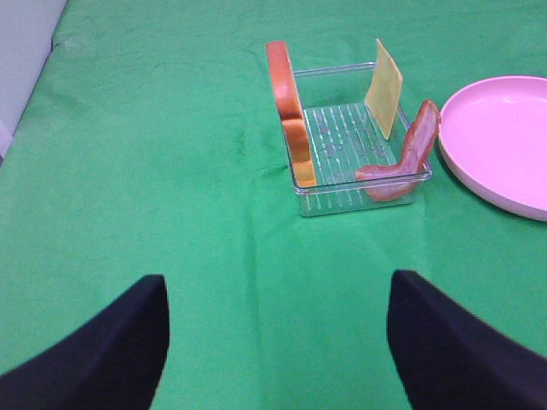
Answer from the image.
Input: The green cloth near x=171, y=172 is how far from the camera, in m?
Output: 0.495 m
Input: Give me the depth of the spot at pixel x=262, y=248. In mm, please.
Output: 425 mm
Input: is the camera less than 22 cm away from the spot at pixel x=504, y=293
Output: no
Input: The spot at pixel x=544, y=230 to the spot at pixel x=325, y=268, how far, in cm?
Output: 21.5 cm
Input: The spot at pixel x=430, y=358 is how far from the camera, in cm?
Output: 9.6 cm
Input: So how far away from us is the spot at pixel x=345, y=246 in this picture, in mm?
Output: 422 mm
